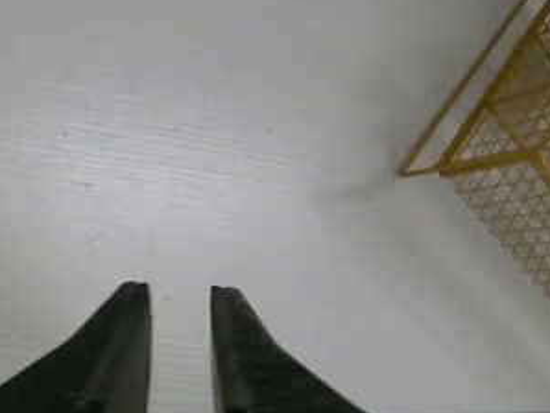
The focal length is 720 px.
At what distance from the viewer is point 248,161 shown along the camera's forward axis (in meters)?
0.45

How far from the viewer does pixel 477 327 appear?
0.54m

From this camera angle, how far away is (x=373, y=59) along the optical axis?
1.681ft

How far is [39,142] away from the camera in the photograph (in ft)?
1.26

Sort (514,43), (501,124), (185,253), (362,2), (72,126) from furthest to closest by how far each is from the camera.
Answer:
(514,43) > (501,124) > (362,2) > (185,253) > (72,126)

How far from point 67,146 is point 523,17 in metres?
0.39

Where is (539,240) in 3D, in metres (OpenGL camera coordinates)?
(0.203, -0.027, -0.576)

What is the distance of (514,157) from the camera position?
1.444 ft

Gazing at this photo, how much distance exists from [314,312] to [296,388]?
381mm

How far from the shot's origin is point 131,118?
0.41 metres

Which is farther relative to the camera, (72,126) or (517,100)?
(517,100)

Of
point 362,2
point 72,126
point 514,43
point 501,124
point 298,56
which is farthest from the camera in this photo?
point 514,43

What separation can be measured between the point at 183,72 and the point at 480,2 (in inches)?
10.36

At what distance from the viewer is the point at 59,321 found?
0.38 m

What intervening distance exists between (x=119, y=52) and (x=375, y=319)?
0.24 meters

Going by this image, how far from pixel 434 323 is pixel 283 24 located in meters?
0.23

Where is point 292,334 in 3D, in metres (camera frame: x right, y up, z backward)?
(0.010, -0.081, -0.457)

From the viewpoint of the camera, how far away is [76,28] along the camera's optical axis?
1.321 ft

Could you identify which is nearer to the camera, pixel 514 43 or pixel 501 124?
pixel 501 124

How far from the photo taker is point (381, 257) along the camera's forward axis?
49.8 centimetres

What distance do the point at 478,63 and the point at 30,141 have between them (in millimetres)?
345

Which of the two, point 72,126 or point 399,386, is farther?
point 399,386

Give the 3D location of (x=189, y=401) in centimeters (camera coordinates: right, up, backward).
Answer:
(-5.1, -11.4, -41.6)
